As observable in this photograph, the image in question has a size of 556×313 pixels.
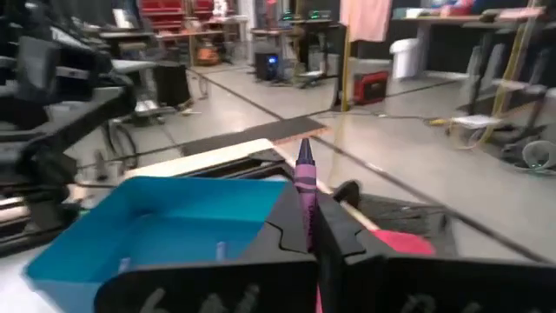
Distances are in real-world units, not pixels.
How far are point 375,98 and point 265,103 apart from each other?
142.4 centimetres

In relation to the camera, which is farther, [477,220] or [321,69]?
[321,69]

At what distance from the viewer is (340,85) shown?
334.4 cm

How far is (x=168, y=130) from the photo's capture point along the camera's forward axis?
2918 millimetres

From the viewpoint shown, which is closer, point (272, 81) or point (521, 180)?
point (521, 180)

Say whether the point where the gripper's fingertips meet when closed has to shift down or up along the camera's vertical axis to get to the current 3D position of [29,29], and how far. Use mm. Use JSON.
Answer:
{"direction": "up", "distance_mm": 157}

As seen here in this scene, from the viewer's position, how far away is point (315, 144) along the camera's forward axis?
2585 mm

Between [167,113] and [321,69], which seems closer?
[167,113]

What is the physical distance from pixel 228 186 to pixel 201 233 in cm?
7.6

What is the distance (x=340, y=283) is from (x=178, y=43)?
549.6 centimetres

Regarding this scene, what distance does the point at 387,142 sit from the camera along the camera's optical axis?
101.74 inches

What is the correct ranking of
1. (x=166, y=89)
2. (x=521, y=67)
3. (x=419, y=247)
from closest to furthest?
(x=419, y=247) → (x=521, y=67) → (x=166, y=89)

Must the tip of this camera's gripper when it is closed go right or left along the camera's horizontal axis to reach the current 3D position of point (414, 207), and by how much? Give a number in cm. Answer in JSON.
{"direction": "right", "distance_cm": 38.9}

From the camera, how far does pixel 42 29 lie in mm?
304

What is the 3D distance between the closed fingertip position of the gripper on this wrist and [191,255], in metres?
0.305

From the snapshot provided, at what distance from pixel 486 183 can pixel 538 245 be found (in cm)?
58.8

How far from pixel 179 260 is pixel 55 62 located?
261 mm

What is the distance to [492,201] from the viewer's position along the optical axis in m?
1.739

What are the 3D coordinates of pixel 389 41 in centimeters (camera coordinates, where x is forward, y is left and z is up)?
(454.1, -176.5, 187.2)

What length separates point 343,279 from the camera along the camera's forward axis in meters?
0.065

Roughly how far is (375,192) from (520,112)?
71.34 inches

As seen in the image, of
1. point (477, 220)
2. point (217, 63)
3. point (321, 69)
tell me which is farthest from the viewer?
point (217, 63)

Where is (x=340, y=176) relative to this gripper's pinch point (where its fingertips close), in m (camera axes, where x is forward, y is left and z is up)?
(1.926, -0.424, -0.119)

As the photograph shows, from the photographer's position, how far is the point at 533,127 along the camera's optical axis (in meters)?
2.228

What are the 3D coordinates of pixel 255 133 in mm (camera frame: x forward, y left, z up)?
(2787, 244, 231)

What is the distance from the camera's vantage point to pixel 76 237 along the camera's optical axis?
320 mm

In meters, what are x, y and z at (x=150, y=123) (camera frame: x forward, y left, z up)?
(3.108, 1.438, 0.365)
